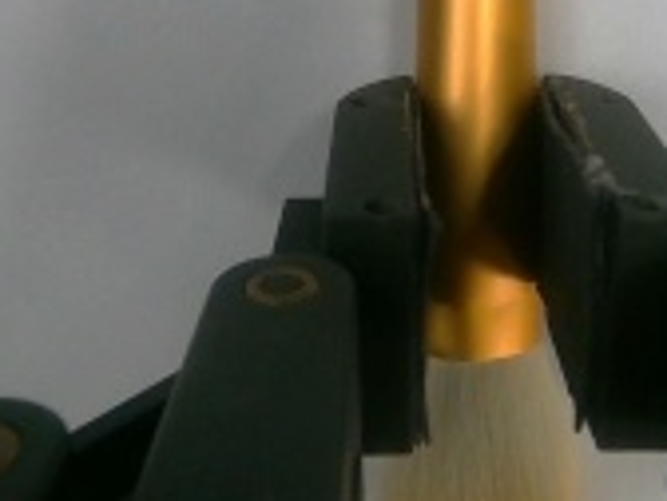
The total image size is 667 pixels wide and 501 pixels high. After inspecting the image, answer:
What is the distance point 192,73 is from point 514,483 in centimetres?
6.0

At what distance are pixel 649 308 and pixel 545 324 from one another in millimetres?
20

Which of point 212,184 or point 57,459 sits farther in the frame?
point 212,184

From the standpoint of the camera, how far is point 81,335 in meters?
0.12

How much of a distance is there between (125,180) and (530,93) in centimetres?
5.2

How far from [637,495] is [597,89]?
0.185 ft

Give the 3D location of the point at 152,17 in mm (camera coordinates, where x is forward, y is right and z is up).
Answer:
(103, -21, 28)

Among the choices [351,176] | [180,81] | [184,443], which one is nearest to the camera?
[184,443]

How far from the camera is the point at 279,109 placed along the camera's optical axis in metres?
0.10

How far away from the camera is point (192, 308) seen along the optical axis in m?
0.11

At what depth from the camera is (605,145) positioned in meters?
0.08

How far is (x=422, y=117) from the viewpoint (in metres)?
0.09

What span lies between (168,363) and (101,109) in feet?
0.11

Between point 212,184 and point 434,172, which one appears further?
point 212,184

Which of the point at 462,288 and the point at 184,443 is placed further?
the point at 462,288

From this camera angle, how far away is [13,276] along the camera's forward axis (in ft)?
0.38

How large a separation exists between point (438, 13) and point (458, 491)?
0.05 metres

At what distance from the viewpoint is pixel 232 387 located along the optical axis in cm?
5.9

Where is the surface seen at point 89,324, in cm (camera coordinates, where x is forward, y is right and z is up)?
(11.6, -3.1, -0.9)

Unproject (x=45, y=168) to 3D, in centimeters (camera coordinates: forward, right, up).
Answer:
(11.0, -3.5, 1.0)

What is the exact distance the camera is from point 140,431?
0.226ft

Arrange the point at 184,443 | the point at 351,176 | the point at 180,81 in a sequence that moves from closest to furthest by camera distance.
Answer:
the point at 184,443 < the point at 351,176 < the point at 180,81

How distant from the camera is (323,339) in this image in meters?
0.06
